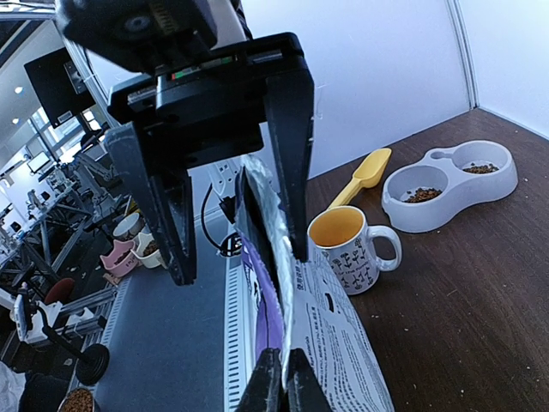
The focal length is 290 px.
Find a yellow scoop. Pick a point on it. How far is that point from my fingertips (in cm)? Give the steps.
Where the fingertips would meet: at (283, 360), depth ≈ 9.2 cm
Yellow scoop: at (366, 176), depth ≈ 62.2 cm
Ahead = object depth − fingertip depth = 62.2 − 9.2 = 53.0 cm
Right of the fingertips ≈ 19.2 cm
Down from the fingertips ≈ -11.6 cm
Straight-line distance = √(ahead² + right² + down²) = √(53.0² + 19.2² + (-11.6)²) = 57.6 cm
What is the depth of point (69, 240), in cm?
332.4
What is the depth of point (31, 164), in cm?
300.6
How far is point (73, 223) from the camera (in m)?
3.574
